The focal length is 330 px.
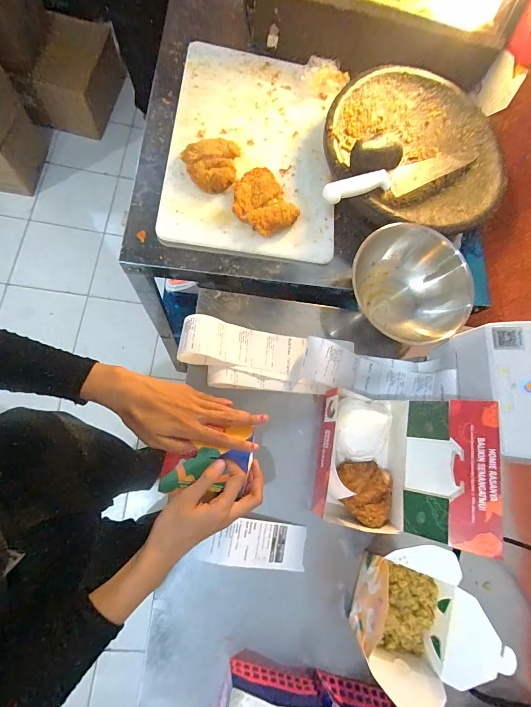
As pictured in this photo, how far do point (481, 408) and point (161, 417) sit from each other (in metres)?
0.385

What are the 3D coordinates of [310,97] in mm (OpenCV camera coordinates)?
(89, -510, 657)

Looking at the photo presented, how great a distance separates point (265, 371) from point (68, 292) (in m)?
1.183

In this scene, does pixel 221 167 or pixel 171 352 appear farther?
pixel 171 352

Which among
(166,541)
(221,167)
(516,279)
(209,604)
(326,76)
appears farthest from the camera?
(516,279)

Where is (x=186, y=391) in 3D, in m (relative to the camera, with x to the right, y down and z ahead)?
(-0.098, 0.047, 0.410)

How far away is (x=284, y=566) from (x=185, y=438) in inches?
9.00

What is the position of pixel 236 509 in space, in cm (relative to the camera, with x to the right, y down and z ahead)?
(-3.3, 18.0, 38.2)

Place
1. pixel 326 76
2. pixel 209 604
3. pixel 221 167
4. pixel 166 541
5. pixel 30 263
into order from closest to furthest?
1. pixel 166 541
2. pixel 209 604
3. pixel 221 167
4. pixel 326 76
5. pixel 30 263

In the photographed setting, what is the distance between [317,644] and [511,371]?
43.0 centimetres

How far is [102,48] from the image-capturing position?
113.8 cm

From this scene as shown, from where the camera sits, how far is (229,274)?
1.796 feet

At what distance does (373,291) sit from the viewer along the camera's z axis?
0.591 meters

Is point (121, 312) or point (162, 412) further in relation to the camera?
point (121, 312)

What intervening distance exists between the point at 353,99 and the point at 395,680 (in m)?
0.847

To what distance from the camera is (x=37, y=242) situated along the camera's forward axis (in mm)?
1389

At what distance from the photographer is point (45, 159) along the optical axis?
142.9 cm

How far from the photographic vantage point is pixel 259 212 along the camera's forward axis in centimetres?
54.8

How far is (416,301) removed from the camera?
57.1 centimetres

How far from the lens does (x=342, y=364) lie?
515 millimetres

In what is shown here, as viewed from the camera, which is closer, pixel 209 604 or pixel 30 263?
pixel 209 604

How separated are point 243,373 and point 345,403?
0.526 ft

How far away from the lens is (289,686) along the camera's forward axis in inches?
15.69
